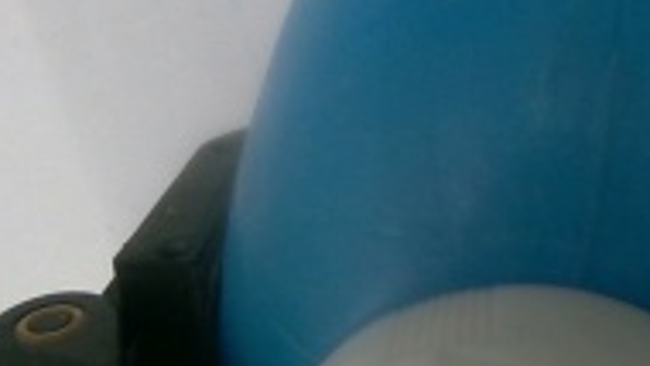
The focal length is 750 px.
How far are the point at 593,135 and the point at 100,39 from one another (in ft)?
0.657

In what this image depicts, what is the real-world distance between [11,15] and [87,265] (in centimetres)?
8.6

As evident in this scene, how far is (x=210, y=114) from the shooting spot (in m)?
0.239

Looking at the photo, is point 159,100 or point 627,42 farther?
point 159,100

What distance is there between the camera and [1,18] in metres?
0.241

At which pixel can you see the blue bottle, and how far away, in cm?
[573, 100], 6.5 cm

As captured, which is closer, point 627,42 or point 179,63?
point 627,42

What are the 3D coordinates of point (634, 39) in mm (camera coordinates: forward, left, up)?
(65, -29, 13)

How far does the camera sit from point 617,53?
6.5 centimetres

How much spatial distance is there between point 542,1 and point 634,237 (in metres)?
0.023

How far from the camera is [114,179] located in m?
0.253

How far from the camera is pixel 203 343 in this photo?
79 mm

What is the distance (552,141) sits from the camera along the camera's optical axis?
0.065 m

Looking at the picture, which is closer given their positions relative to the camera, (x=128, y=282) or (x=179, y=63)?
(x=128, y=282)

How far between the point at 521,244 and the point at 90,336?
4.0cm

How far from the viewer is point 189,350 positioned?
3.11 inches

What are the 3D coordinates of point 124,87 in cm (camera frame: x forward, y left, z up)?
(24.2, 6.2, 3.1)

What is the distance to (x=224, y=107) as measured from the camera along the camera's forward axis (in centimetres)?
23.8
